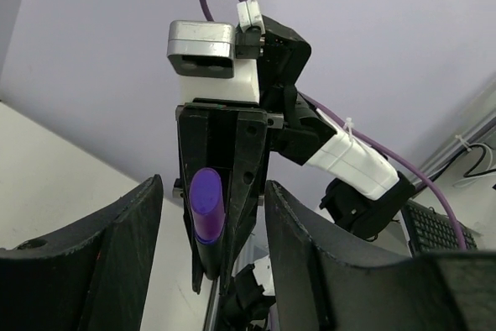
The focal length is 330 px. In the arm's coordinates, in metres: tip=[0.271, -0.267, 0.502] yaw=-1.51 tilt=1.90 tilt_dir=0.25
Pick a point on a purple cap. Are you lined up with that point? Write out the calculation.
Purple cap: at (206, 186)
Spot straight below the gripper: (205, 197)
Gap right in the image: about -0.001 m
Gap up in the image: about 0.006 m
Image right, in the arm's axes = (cos(yaw), sin(yaw)) = (cos(-1.51), sin(-1.51)) = (0.061, -0.998)
Image up, in the arm's axes = (-sin(yaw), cos(yaw)) = (0.998, 0.061)
Move = gap right * image right + gap up * image up = -0.001 * (0.061, -0.998) + 0.006 * (0.998, 0.061) = (0.006, 0.001) m
Target = tip + move = (0.271, -0.267) + (0.006, 0.001) = (0.277, -0.266) m
Length of the move = sqrt(0.006^2 + 0.001^2) = 0.006 m
Lined up (within 0.02 m)? 0.006 < 0.02, so yes
